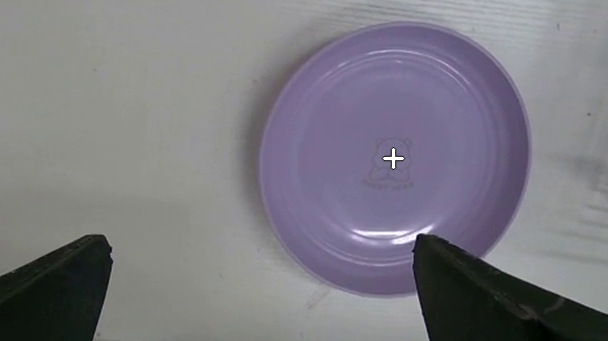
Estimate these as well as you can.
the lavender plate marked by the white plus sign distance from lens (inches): 15.0
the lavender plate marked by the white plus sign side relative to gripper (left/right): right
